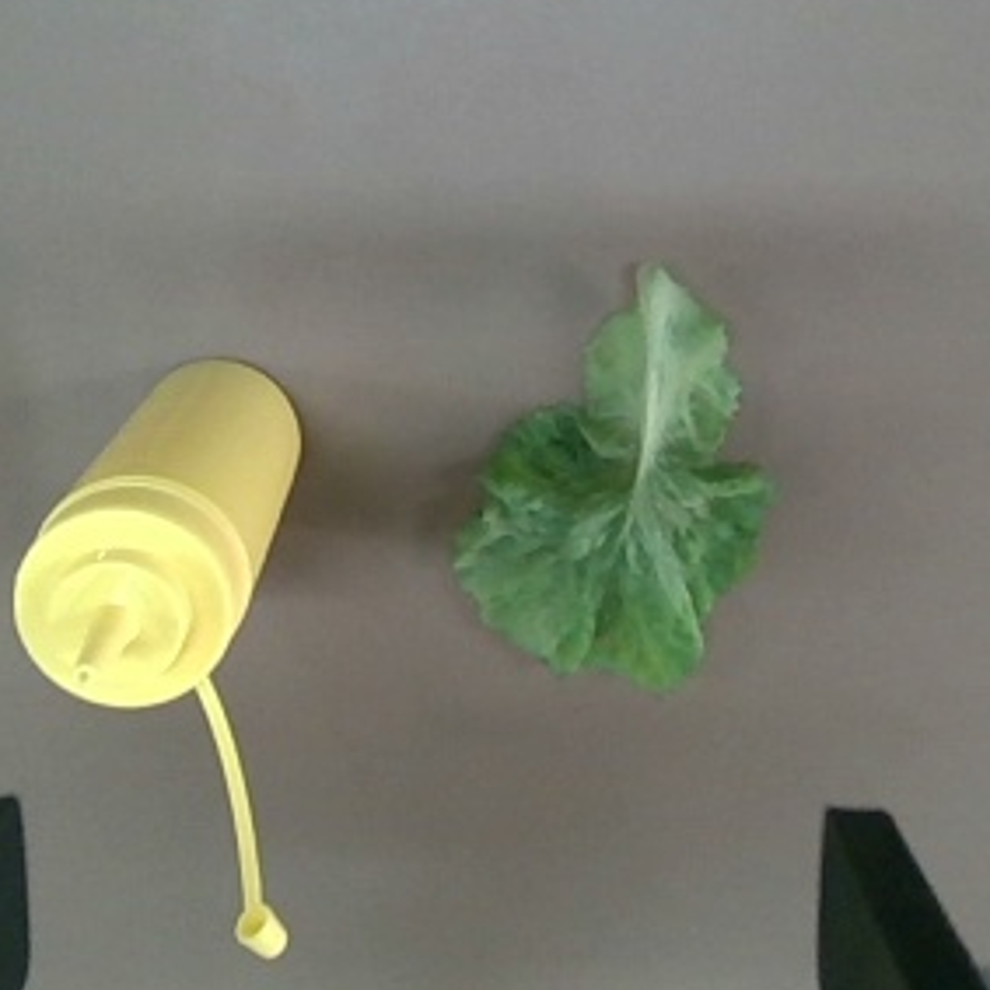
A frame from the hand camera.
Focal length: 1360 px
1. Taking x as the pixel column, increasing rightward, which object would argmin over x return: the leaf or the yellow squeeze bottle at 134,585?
the yellow squeeze bottle
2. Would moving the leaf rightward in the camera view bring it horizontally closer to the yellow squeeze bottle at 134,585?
no
